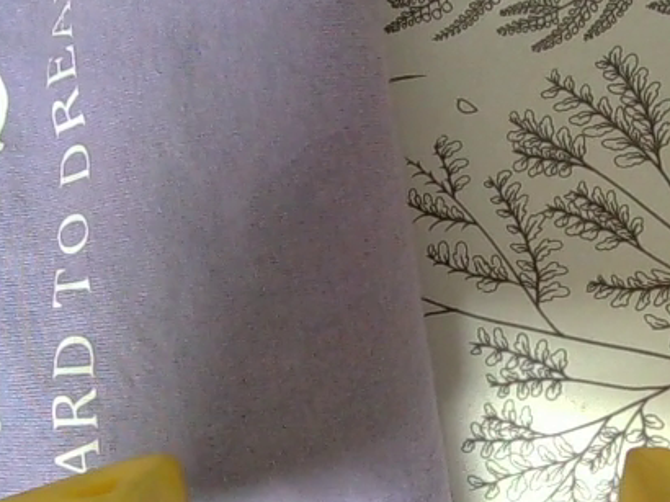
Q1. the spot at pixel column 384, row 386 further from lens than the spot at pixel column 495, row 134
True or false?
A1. False

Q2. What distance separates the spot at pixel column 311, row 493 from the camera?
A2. About 10.2 centimetres

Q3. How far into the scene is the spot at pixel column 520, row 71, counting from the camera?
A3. About 11.6 centimetres

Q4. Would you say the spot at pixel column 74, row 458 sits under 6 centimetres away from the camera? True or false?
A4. False

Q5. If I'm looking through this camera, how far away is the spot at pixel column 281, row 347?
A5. About 10.0 centimetres

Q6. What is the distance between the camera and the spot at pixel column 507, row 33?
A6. About 11.6 centimetres

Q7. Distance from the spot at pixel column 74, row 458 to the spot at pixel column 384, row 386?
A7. About 5.2 centimetres

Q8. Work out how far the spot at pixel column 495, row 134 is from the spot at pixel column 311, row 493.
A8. About 7.1 centimetres

